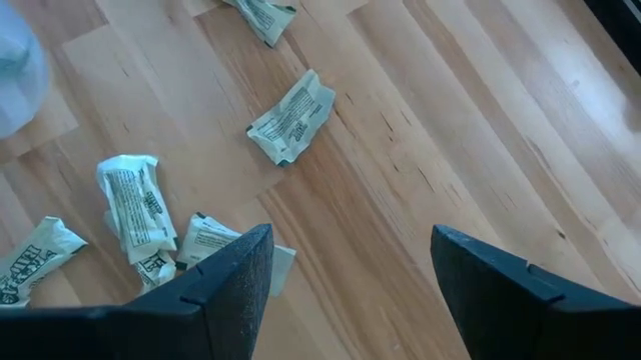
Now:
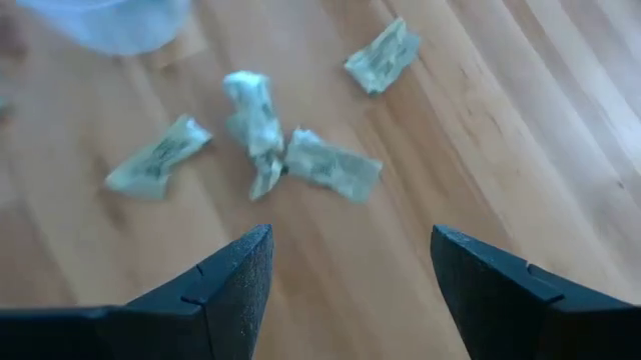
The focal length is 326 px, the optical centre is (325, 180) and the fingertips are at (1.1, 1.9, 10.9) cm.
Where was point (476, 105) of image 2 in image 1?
[402, 160]
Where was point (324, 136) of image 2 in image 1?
[226, 221]
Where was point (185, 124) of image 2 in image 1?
[52, 226]
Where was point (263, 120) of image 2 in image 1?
[147, 215]
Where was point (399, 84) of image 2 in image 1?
[313, 148]
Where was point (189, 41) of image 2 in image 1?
[56, 118]
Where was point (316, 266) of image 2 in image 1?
out of view
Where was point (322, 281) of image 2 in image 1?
out of view
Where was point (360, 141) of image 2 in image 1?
[271, 220]
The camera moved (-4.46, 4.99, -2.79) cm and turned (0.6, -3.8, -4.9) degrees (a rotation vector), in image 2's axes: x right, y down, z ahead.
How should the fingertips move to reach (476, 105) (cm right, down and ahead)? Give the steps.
Match in image 1: (402, 160)
Lens distortion: small
With the camera's turn undone = (402, 160) rotated by (-0.6, 3.8, 4.9) degrees = (426, 171)
Disparity in y = 171 - 105 = 66 px
Pixels from centre = 171 - 180 = -9 px
Depth = (focal length · move down - pixels from centre · move ahead) / disparity = (326 · 4.99 - (-9) · (-2.79)) / 66 = (1626.74 - 25.11) / 66 = 1601.63 / 66 = 24.3 cm
Right of the camera = (x - centre x) · depth / focal length = (476 - 325) · 24.3 / 326 = 11.3 cm
Down from the camera = (y - centre y) · depth / focal length = (105 - 180) · 24.3 / 326 = -5.6 cm
From the fingertips = (right, down, depth) - fingertips = (11.3, -5.6, 24.3) - (1.1, 1.9, 10.9) = (10.2, -7.5, 13.4) cm
Between the fingers? no
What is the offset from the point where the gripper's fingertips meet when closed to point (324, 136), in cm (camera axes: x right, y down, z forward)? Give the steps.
Match in image 1: (226, 221)
Lens distortion: small
With the camera's turn undone = (226, 221) rotated by (-0.6, 3.8, 4.9) degrees = (246, 216)
Disparity in y = 216 - 136 = 80 px
Pixels from centre = 216 - 180 = 36 px
Depth = (focal length · move down - pixels from centre · move ahead) / disparity = (326 · 4.99 - 36 · (-2.79)) / 80 = (1626.74 - (-100.44)) / 80 = 1727.18 / 80 = 21.6 cm
Right of the camera = (x - centre x) · depth / focal length = (324 - 325) · 21.6 / 326 = -0.1 cm
Down from the camera = (y - centre y) · depth / focal length = (136 - 180) · 21.6 / 326 = -2.9 cm
From the fingertips = (right, down, depth) - fingertips = (-0.1, -2.9, 21.6) - (1.1, 1.9, 10.9) = (-1.2, -4.8, 10.7) cm
Between the fingers? no
